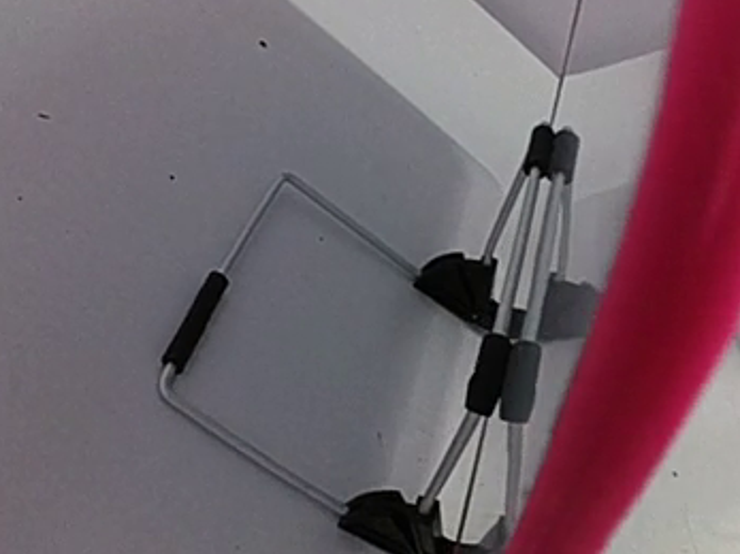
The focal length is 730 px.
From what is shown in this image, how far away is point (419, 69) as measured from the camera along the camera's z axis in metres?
0.55

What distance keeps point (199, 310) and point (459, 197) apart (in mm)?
224

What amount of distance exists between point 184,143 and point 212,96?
0.05 metres

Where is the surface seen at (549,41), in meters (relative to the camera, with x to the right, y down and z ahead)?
(0.180, -0.245, 0.708)

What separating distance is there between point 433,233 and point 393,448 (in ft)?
0.51

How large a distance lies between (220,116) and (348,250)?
0.11 m

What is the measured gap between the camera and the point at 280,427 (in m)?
0.32

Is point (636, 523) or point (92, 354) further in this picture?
point (636, 523)

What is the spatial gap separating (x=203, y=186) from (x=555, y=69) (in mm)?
479

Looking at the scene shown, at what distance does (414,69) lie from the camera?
0.55m

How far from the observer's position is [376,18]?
560 mm

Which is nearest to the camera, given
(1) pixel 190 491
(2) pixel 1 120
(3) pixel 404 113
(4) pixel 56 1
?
(1) pixel 190 491

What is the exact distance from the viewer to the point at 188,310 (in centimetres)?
32.6

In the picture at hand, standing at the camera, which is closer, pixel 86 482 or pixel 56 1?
pixel 86 482

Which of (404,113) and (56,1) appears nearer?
(56,1)

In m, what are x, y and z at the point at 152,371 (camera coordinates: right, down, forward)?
(-0.093, 0.039, 0.300)

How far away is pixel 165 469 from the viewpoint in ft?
0.91

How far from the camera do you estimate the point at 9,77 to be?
33.4 centimetres

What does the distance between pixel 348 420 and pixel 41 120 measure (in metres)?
0.21

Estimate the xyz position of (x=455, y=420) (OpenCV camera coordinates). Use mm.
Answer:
(45, 76, 378)

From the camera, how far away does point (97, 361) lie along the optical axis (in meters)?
0.29

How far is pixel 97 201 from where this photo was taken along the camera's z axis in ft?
1.08

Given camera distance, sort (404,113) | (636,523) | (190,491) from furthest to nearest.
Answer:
1. (404,113)
2. (636,523)
3. (190,491)
